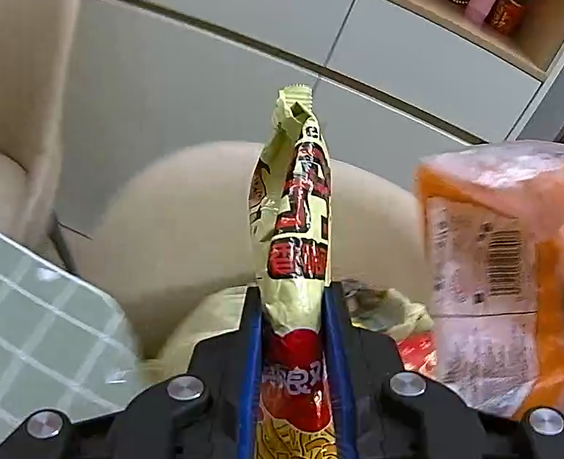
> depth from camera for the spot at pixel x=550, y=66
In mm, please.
749 millimetres
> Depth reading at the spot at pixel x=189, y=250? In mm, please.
371 millimetres
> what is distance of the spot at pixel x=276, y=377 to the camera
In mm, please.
108 millimetres
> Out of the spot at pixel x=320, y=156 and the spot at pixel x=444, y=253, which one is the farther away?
the spot at pixel x=444, y=253
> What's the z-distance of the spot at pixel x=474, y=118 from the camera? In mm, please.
848 millimetres
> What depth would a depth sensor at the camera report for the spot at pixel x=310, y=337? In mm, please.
107 millimetres
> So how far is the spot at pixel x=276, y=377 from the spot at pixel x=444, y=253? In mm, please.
113 millimetres
